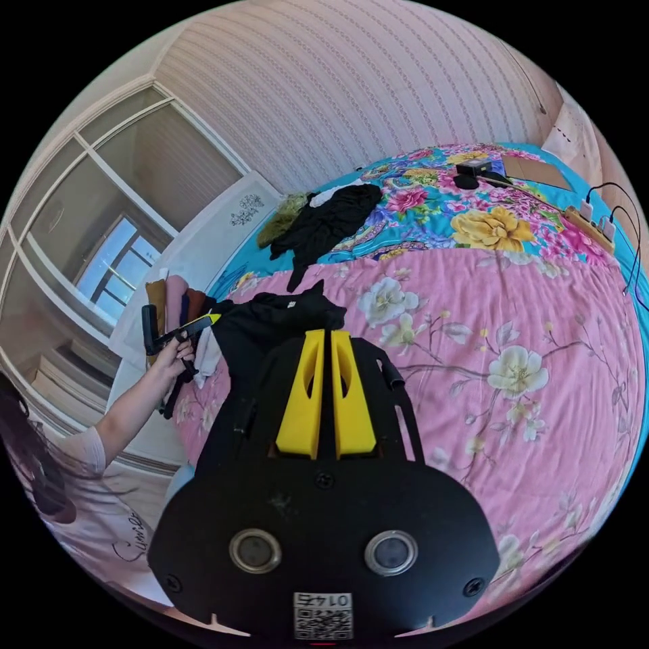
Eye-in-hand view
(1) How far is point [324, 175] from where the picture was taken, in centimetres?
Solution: 131.0 centimetres
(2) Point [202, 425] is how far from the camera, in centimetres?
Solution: 54.0 centimetres
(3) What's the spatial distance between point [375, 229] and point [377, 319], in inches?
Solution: 15.2 inches
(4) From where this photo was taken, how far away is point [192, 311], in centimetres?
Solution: 61.0 centimetres
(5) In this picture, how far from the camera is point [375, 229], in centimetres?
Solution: 58.1 centimetres
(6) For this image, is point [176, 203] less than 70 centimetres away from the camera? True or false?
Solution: false
